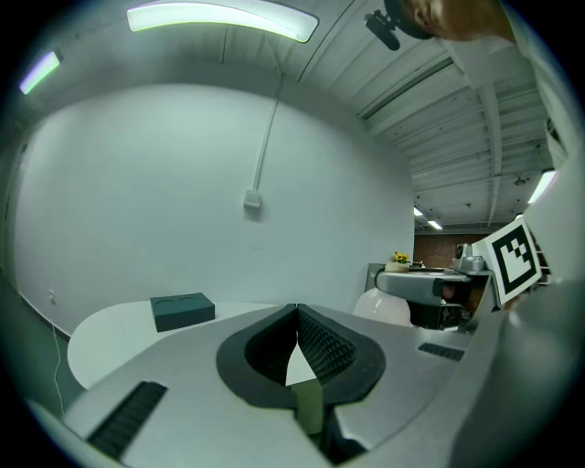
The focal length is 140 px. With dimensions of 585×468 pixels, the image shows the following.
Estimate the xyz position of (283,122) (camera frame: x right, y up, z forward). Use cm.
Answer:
(-7.7, 83.5, 84.9)

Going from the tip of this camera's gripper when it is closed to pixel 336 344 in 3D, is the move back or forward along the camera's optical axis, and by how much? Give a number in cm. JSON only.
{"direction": "back", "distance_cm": 4.6}

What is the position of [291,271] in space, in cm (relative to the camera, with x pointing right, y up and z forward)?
(-2.0, -23.2, 84.8)

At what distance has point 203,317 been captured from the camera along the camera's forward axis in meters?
0.460

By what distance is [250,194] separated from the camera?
0.719m

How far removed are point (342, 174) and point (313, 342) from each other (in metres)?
1.166

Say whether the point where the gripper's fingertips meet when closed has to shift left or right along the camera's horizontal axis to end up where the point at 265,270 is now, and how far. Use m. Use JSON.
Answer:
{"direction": "left", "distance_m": 0.177}

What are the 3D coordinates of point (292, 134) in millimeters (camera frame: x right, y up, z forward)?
(-16, 727, 870)

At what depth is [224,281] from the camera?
0.695 metres

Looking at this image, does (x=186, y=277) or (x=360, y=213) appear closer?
(x=186, y=277)

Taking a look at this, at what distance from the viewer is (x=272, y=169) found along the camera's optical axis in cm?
81.6

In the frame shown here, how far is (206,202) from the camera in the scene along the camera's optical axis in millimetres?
669

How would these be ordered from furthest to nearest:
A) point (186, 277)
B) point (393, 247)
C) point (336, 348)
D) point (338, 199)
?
1. point (393, 247)
2. point (338, 199)
3. point (186, 277)
4. point (336, 348)

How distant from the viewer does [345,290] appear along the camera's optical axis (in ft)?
3.340

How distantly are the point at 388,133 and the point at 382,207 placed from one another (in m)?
1.062

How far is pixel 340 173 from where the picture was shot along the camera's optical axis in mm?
1022

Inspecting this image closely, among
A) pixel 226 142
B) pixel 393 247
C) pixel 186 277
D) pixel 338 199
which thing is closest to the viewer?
pixel 186 277

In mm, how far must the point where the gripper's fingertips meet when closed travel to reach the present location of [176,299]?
634

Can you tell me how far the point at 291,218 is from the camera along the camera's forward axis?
85.5 centimetres

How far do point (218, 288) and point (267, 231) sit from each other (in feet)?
1.392

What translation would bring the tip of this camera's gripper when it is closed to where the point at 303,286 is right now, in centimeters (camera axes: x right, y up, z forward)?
(5.6, -28.8, 76.9)

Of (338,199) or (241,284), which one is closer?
(241,284)

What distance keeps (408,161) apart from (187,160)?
8.549 feet

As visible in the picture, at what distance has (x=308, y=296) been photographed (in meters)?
0.892

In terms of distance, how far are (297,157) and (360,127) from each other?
967mm

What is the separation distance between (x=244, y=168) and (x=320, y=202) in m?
0.542

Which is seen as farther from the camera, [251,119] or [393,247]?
[393,247]
